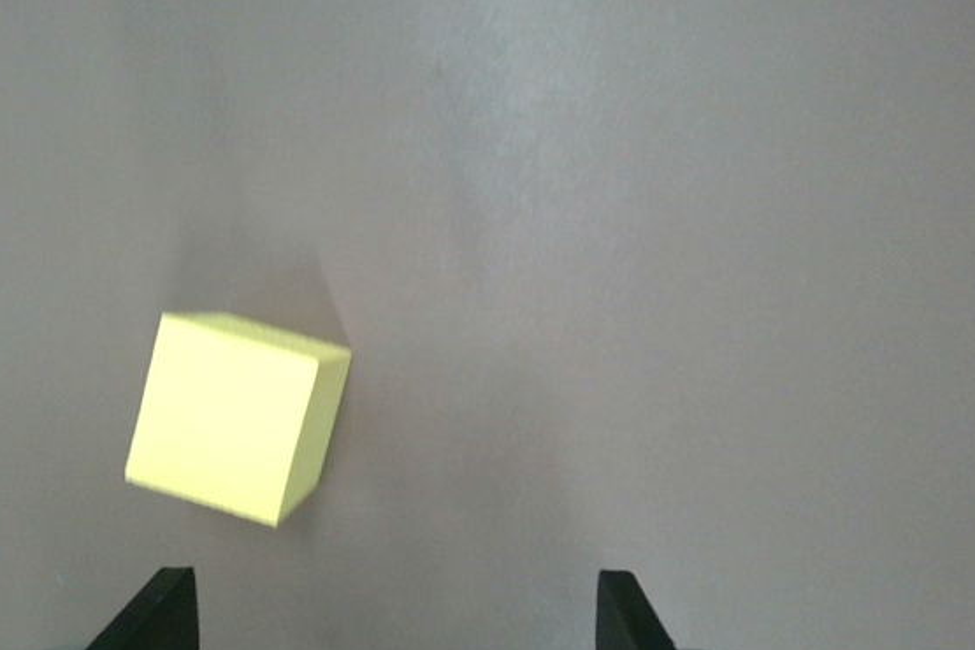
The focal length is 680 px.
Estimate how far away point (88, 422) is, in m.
0.313
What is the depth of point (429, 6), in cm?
28.8
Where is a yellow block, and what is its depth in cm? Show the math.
Position in the image: (241, 401)
Endpoints: (145, 391), (327, 440)
Size in pixels = √((327 − 145)² + (440 − 391)²) = 188 px
True size ≈ 7.3 cm
Depth = focal length × true size ÷ size in pixels = 680 × 7.3 ÷ 188 = 26.4 cm
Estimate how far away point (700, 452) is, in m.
0.295
